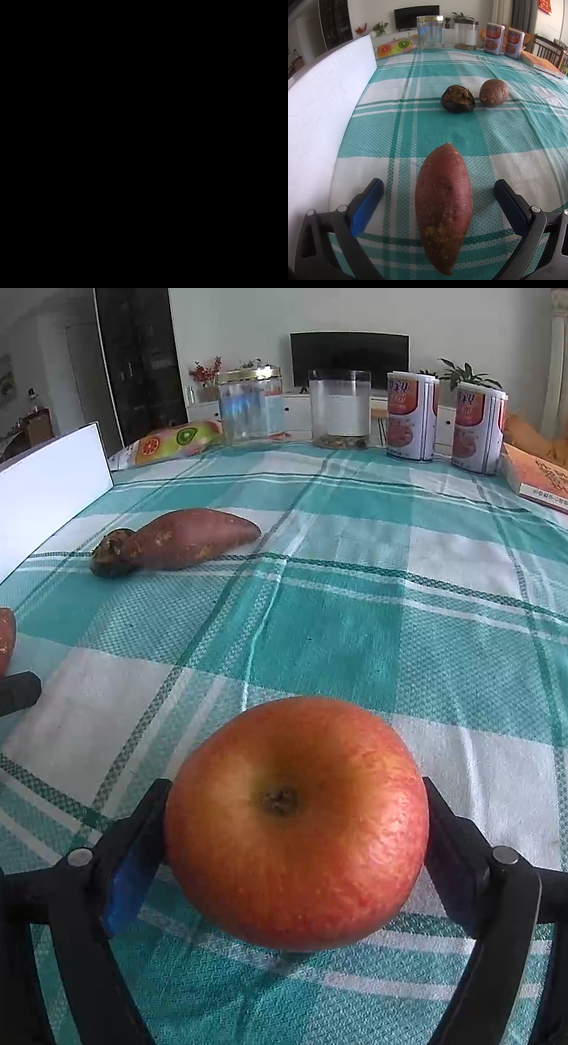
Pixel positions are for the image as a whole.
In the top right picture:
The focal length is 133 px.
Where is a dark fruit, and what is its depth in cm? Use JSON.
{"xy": [458, 101], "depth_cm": 15.2}
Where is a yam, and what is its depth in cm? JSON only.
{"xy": [444, 213], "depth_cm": 6.8}
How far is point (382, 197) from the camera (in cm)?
10.4
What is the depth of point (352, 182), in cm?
11.0
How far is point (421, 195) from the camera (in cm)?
7.8
